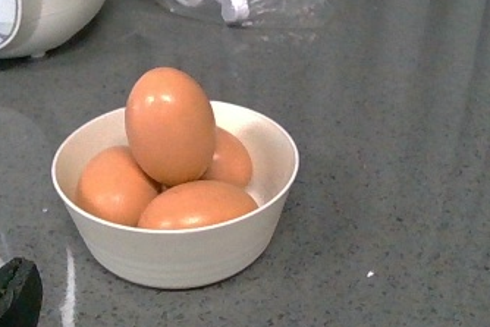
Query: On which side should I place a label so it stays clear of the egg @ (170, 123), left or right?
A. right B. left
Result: A. right
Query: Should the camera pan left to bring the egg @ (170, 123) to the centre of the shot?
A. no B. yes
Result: B. yes
